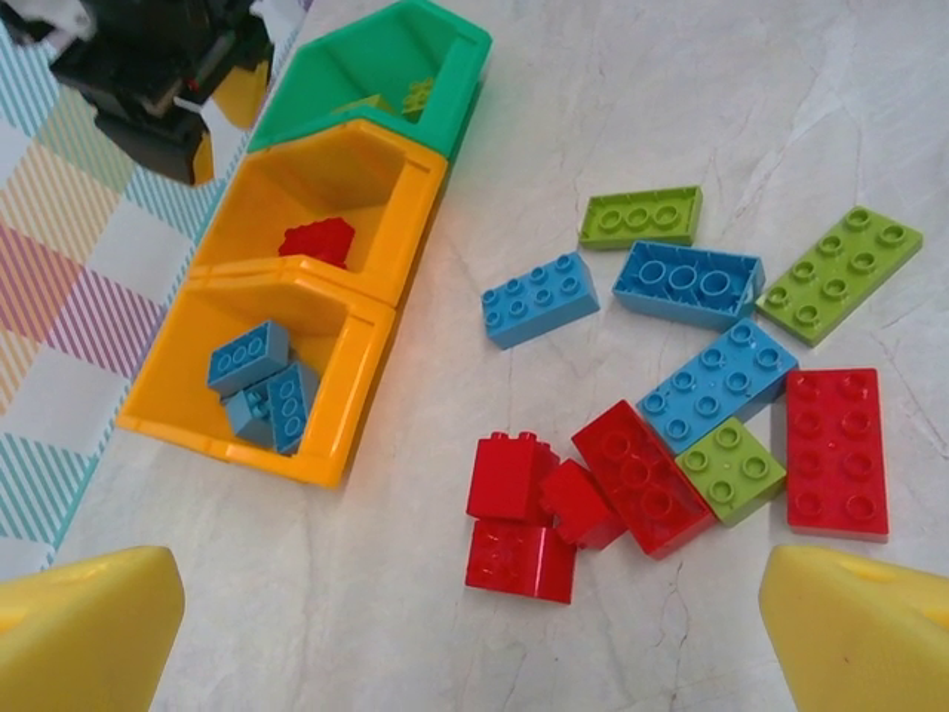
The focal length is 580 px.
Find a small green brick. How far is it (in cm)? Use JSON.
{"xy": [868, 245], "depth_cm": 25.4}
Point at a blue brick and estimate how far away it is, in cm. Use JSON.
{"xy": [736, 377], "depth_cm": 25.1}
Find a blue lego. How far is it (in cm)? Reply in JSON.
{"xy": [541, 300], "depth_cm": 32.1}
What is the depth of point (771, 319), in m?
0.268
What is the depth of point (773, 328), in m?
0.269
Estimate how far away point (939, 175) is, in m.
0.259
